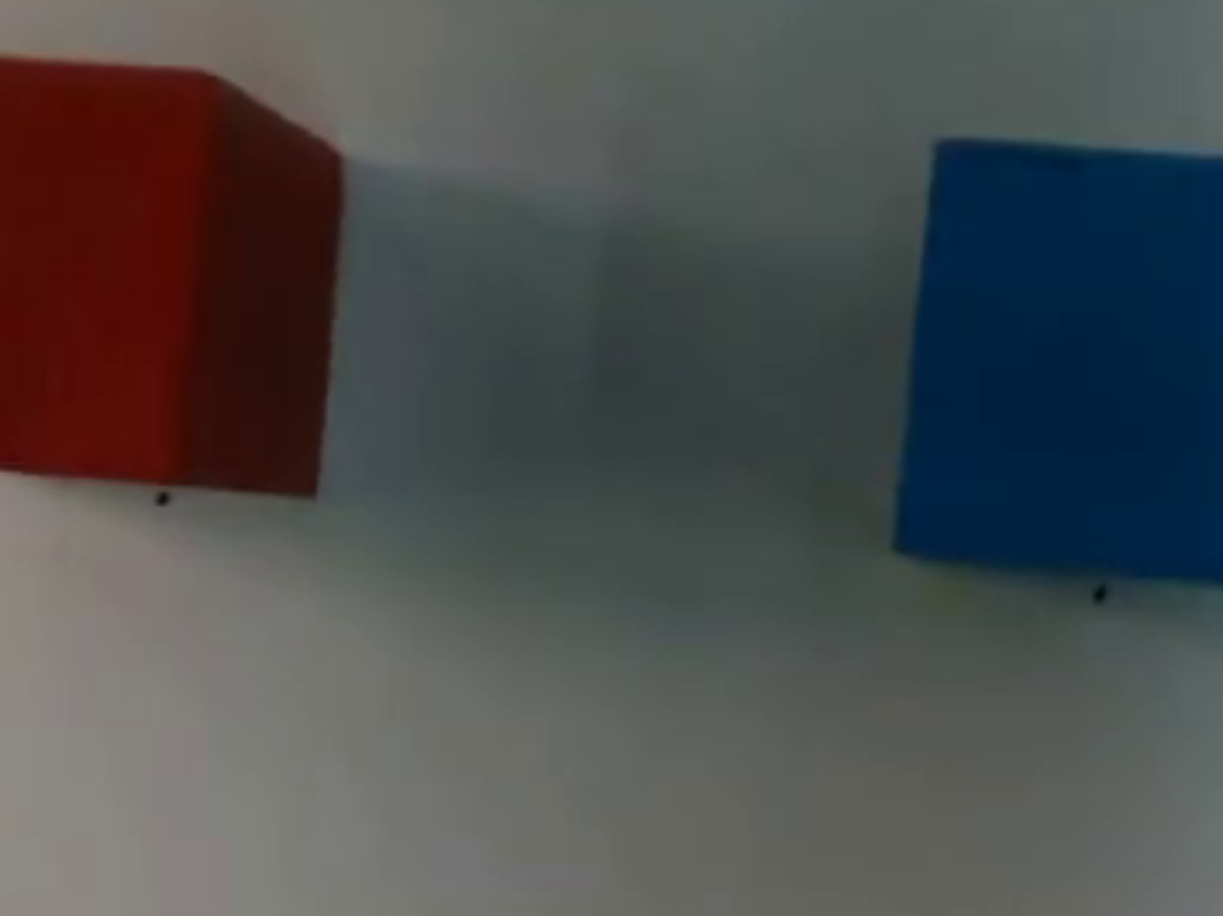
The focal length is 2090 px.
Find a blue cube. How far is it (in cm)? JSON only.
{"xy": [1131, 363], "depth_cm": 24.1}
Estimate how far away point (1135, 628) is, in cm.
29.2
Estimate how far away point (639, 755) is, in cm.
29.6
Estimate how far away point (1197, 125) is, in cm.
29.2
